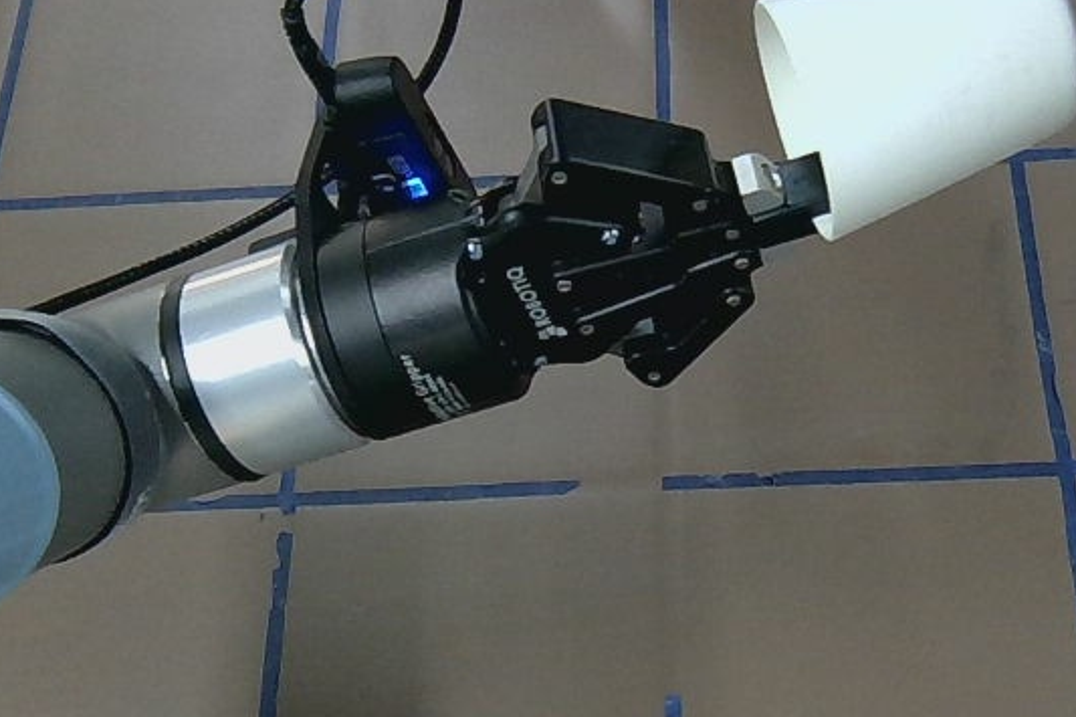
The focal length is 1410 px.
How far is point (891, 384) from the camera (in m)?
0.903
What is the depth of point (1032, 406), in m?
0.895
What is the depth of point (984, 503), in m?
0.865
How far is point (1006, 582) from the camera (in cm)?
84.3
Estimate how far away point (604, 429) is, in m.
0.903
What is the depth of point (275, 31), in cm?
105.7
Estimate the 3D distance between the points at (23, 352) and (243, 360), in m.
0.068
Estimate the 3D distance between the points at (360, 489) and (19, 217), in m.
0.338
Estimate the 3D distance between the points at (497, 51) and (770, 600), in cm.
47.2
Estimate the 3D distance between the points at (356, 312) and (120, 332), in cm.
8.4
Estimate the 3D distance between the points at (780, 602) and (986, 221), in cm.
30.8
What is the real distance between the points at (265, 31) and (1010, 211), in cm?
56.5
